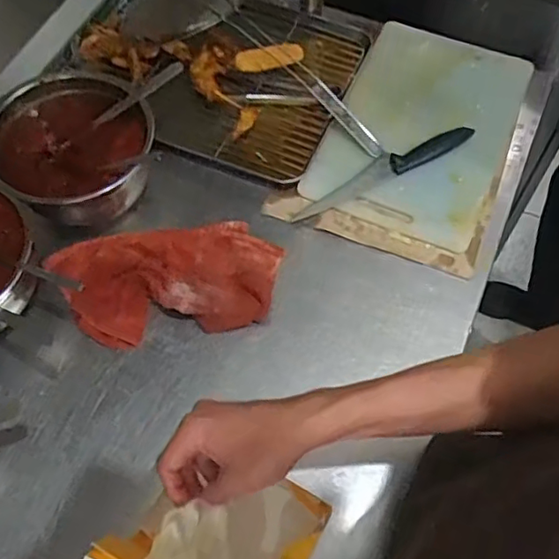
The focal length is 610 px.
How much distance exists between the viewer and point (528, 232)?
172.1 centimetres

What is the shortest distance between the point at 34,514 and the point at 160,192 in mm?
408

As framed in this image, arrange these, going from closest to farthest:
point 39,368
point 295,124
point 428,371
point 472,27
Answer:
1. point 428,371
2. point 39,368
3. point 295,124
4. point 472,27

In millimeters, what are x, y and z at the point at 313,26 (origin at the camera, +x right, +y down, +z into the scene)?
(51, -374, 922)

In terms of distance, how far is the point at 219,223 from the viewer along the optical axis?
2.516ft

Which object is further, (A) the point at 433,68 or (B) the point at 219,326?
(A) the point at 433,68

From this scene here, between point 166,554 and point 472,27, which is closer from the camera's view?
point 166,554

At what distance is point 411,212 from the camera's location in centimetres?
77.2

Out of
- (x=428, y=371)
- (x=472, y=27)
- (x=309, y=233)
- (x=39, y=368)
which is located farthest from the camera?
(x=472, y=27)

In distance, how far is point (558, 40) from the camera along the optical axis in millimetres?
1024

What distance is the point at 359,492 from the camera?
2.005 ft

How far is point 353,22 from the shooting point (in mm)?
933

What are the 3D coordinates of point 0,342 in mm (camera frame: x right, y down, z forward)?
(-309, 71, 682)

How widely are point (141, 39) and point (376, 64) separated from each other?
33.6 centimetres

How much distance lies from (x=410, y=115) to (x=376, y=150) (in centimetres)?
9.9

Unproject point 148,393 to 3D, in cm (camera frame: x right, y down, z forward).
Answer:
(-14.5, 12.7, 67.1)

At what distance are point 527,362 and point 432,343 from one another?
0.863 feet

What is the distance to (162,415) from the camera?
2.168 ft

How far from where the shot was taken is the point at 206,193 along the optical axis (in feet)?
2.63

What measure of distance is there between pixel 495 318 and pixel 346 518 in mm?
1139

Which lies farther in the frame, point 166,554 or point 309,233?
point 309,233

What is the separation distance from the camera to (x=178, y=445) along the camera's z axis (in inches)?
17.87

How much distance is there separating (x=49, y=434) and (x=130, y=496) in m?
0.11
